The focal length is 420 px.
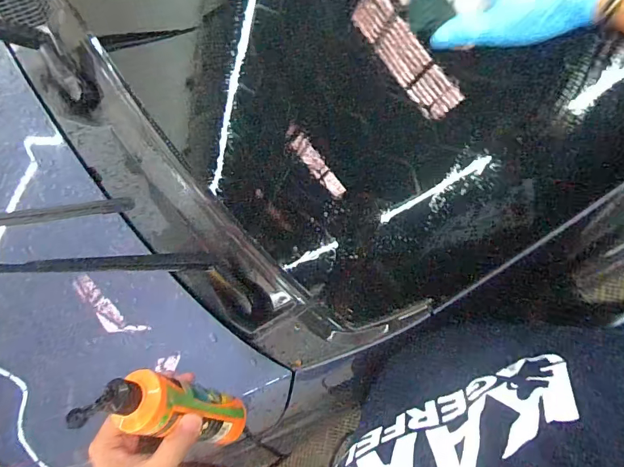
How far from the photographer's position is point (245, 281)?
64.1cm

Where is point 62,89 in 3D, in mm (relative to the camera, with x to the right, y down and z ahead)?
(-397, -228, 672)

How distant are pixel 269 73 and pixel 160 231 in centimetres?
30.4

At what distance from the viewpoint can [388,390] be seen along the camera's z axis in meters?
0.624

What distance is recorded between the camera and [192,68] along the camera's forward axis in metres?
1.675

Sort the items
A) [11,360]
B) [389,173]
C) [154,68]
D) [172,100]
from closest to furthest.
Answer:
[389,173] < [11,360] < [154,68] < [172,100]

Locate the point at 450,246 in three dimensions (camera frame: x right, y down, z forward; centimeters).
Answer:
(17.9, 1.7, 54.9)

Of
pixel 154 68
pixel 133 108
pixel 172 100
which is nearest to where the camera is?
pixel 133 108

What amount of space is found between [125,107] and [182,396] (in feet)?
1.553

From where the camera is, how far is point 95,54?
2.169 ft

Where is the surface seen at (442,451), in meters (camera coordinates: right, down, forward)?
(0.093, 0.157, 0.303)

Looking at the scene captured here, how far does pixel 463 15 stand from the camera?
0.389 meters

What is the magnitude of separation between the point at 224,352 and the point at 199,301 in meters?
0.086

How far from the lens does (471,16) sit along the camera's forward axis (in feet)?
1.262

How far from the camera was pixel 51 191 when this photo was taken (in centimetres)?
67.3

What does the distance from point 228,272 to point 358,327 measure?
0.701ft

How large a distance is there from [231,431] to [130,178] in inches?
16.26

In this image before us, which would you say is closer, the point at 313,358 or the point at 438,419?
the point at 438,419

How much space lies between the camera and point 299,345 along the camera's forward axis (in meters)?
0.606

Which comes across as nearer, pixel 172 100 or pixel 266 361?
pixel 266 361

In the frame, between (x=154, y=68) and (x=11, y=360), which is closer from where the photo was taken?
(x=11, y=360)

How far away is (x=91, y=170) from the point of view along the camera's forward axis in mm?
656

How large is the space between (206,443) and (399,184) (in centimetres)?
39.1
